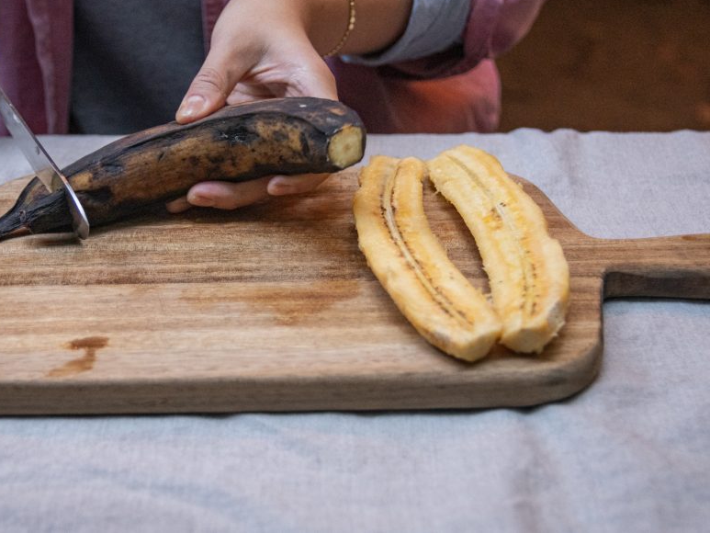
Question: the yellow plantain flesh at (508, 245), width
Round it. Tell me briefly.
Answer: I'd say 4 centimetres.

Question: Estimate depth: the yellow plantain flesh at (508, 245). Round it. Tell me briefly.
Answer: Roughly 71 centimetres from the viewpoint.

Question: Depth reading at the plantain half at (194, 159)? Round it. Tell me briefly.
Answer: The camera is 77 centimetres from the plantain half at (194, 159).

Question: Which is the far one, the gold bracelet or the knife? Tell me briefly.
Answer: I'd go with the gold bracelet.

